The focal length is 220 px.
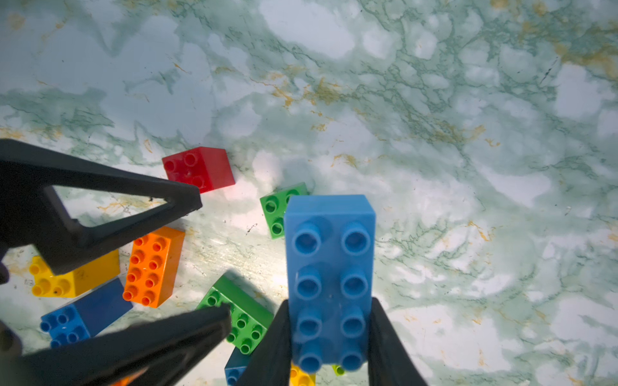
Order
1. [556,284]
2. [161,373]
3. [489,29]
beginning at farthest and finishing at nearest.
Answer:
[556,284]
[489,29]
[161,373]

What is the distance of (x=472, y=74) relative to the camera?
188 mm

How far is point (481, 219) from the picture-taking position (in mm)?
202

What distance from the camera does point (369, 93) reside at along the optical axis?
191mm

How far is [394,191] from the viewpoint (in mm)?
200

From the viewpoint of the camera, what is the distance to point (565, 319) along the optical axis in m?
0.211

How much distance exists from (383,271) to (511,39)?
222mm

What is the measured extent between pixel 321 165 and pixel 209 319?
0.475 ft

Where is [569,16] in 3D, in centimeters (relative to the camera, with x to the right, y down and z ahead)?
(21.2, -13.8, 18.3)

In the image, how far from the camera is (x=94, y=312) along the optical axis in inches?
7.29

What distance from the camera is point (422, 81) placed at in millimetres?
190

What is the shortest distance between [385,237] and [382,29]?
0.172 metres

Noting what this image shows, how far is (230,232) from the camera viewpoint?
206 mm

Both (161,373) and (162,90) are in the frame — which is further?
(162,90)

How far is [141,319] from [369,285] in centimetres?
25.8

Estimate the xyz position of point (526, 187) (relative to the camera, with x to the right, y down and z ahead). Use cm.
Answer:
(18.8, -0.1, 19.8)

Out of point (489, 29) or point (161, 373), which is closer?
point (161, 373)
